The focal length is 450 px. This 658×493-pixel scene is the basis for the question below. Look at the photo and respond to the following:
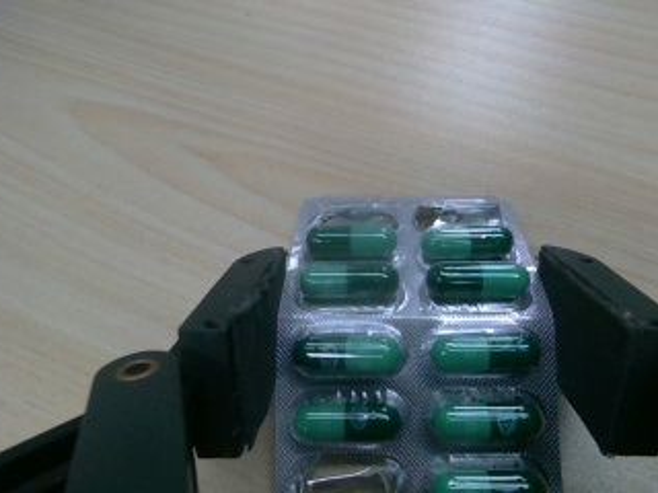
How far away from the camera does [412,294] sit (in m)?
0.084

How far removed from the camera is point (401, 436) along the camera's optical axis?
75 mm

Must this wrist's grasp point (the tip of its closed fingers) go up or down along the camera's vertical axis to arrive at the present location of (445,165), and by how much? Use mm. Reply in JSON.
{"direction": "up", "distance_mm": 31}

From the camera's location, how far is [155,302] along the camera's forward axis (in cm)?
12.1

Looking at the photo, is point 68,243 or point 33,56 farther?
point 33,56

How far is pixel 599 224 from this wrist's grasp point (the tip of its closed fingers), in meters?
0.060

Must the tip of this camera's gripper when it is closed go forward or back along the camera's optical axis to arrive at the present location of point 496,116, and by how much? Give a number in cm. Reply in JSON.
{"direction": "forward", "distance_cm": 3.2}

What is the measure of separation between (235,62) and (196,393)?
0.130m

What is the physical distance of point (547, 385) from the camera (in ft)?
0.249

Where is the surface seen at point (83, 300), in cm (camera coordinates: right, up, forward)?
(-6.4, -1.4, 12.3)

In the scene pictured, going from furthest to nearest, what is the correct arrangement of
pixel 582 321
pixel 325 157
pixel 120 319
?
pixel 325 157 → pixel 120 319 → pixel 582 321

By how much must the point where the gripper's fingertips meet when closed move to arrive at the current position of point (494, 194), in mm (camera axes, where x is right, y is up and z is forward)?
(29, 22, 17)

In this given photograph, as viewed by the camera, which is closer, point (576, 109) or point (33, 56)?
point (576, 109)

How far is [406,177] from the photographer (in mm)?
134

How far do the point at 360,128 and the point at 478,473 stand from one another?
0.107m

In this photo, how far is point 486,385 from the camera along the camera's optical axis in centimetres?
7.7

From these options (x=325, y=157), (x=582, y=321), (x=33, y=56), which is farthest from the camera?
(x=33, y=56)

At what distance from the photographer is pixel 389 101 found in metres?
0.149

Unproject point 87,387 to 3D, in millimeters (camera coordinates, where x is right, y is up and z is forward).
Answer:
(-57, -34, 112)

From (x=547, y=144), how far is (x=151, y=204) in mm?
123

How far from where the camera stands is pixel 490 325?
0.079 metres

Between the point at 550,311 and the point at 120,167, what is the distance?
129 mm

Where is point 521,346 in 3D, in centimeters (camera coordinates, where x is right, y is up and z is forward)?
(3.3, -1.7, 7.5)

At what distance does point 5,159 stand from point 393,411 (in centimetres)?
14.5

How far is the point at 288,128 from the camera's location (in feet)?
0.482

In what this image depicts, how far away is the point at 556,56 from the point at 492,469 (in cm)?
14.6

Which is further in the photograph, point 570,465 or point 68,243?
point 68,243
